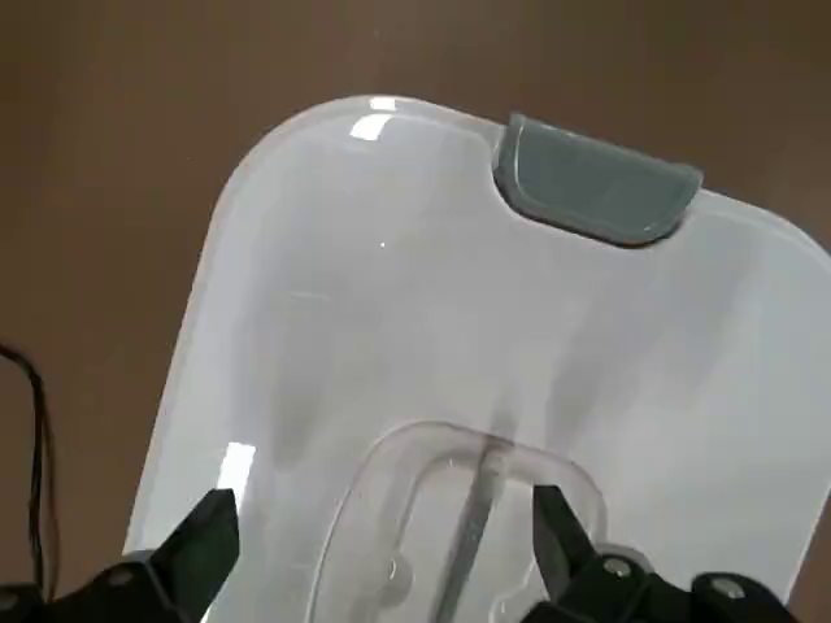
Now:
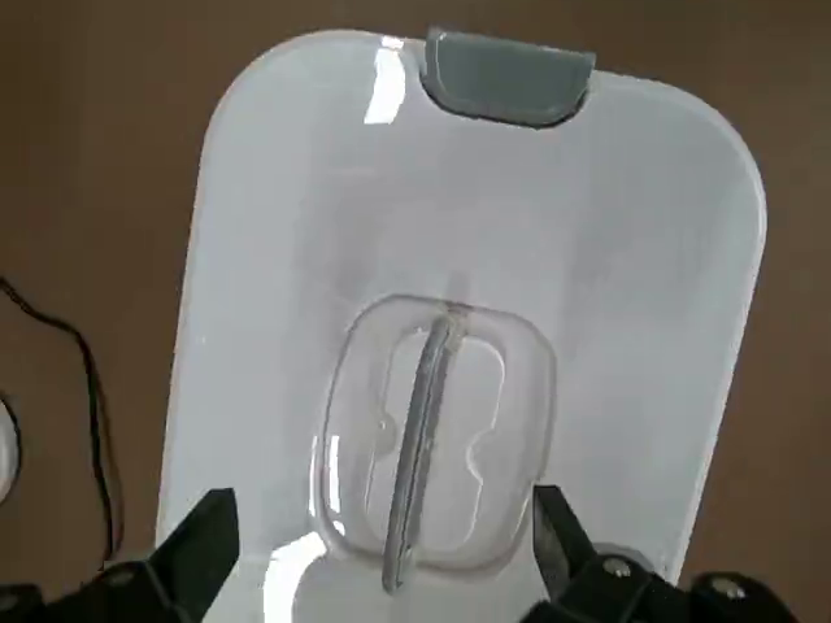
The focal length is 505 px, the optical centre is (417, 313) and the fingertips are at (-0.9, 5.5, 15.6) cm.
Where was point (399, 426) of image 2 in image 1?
[413, 571]
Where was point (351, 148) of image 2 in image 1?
[394, 241]
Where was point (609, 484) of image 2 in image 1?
out of view
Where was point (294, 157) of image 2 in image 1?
[323, 242]
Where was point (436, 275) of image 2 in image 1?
[481, 403]
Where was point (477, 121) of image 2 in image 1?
[552, 229]
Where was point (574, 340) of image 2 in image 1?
[632, 495]
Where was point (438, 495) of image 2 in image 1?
out of view
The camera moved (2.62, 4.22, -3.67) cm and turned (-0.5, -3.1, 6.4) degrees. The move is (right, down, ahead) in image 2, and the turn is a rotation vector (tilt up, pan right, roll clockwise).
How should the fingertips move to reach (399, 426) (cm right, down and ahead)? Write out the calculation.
Match in image 1: (413, 571)
Lens distortion: small
With the camera's turn undone = (413, 571) rotated by (0.5, 3.1, -6.4) degrees = (469, 563)
Parallax in y = 563 - 426 = 137 px
Pixels from centre = 563 - 313 = 250 px
Depth = (focal length * move down - pixels from centre * move ahead) / parallax = (505 * 4.22 - 250 * (-3.67)) / 137 = (2131.1 - (-917.5)) / 137 = 3048.6 / 137 = 22.3 cm
Right of the camera = (x - centre x) * depth / focal length = (399 - 417) * 22.3 / 505 = -0.8 cm
Down from the camera = (y - centre y) * depth / focal length = (426 - 313) * 22.3 / 505 = 5.0 cm
Offset = (right, down, depth) - fingertips = (-0.8, 5.0, 22.3) - (-0.9, 5.5, 15.6) = (0.1, -0.5, 6.7) cm
If I closed now, would that point be between the fingertips? no
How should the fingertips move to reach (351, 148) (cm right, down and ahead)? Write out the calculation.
Match in image 1: (394, 241)
Lens distortion: small
With the camera's turn undone = (394, 241) rotated by (0.5, 3.1, -6.4) degrees = (413, 238)
Parallax in y = 238 - 148 = 90 px
Pixels from centre = 238 - 313 = -75 px
Depth = (focal length * move down - pixels from centre * move ahead) / parallax = (505 * 4.22 - (-75) * (-3.67)) / 90 = (2131.1 - 275.25) / 90 = 1855.85 / 90 = 20.6 cm
Right of the camera = (x - centre x) * depth / focal length = (351 - 417) * 20.6 / 505 = -2.7 cm
Down from the camera = (y - centre y) * depth / focal length = (148 - 313) * 20.6 / 505 = -6.7 cm
Offset = (right, down, depth) - fingertips = (-2.7, -6.7, 20.6) - (-0.9, 5.5, 15.6) = (-1.8, -12.2, 5.0) cm
If I closed now, would that point be between the fingertips? no
